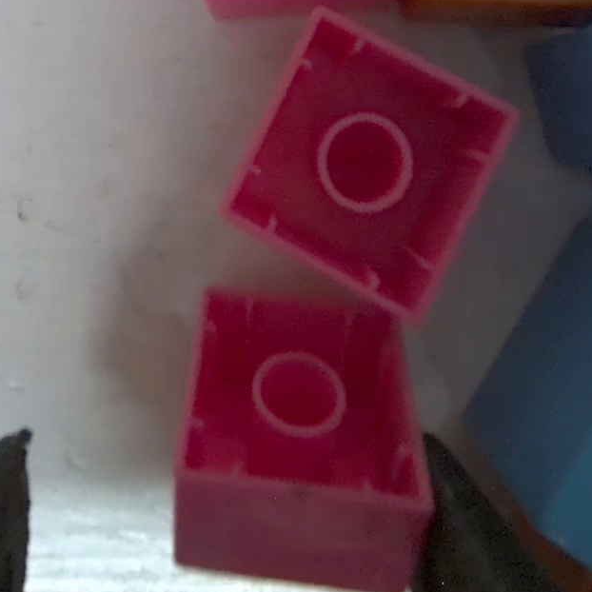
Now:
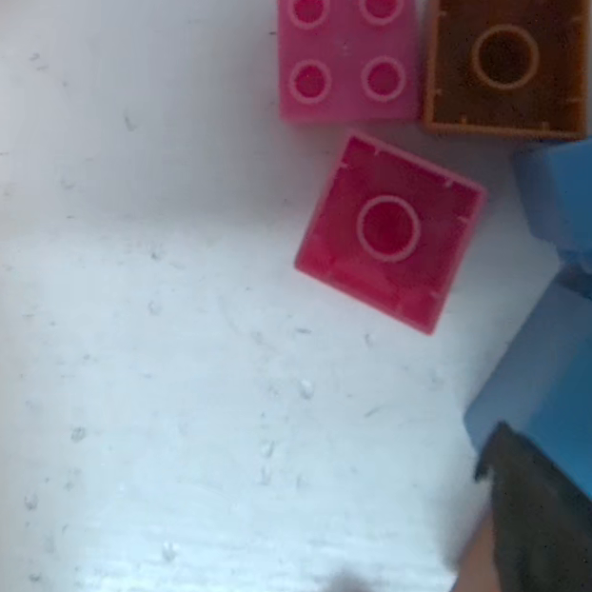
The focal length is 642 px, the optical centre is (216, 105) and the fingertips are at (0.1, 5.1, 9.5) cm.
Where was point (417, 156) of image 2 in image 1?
[398, 57]
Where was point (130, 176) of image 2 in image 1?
out of view
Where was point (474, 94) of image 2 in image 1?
out of view
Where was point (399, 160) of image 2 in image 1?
[381, 56]
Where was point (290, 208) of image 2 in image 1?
[221, 137]
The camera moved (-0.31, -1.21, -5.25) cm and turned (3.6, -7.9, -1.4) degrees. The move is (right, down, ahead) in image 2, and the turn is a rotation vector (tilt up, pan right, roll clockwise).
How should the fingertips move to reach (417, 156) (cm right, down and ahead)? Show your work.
Match in image 1: (398, 57)
Lens distortion: small
Corrected for the turn = (398, 57) rotated by (-3.6, 7.9, 1.4) degrees = (498, 102)
Shift in x = 498 - 417 = 81 px
Pixels from centre = 498 - 216 = 282 px
Depth = (focal length * move right - pixels from centre * move ahead) / shift = (642 * (-0.31) - 282 * (-5.25)) / 81 = (-199.02 - (-1480.5)) / 81 = 1281.48 / 81 = 15.8 cm
Right of the camera = (x - centre x) * depth / focal length = (417 - 216) * 15.8 / 642 = 4.9 cm
Down from the camera = (y - centre y) * depth / focal length = (156 - 105) * 15.8 / 642 = 1.3 cm
From the fingertips = (right, down, depth) - fingertips = (4.9, 1.3, 15.8) - (0.1, 5.1, 9.5) = (4.8, -3.8, 6.3) cm
Between the fingers? no
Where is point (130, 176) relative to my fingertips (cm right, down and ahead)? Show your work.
Match in image 1: out of view, so can't triangulate
Depth ≈ 17.6 cm
Right of the camera ≈ -2.4 cm
Down from the camera ≈ 1.8 cm
From the fingertips = (right, down, depth) - fingertips = (-2.4, 1.8, 17.6) - (0.1, 5.1, 9.5) = (-2.5, -3.3, 8.1) cm
Between the fingers? no
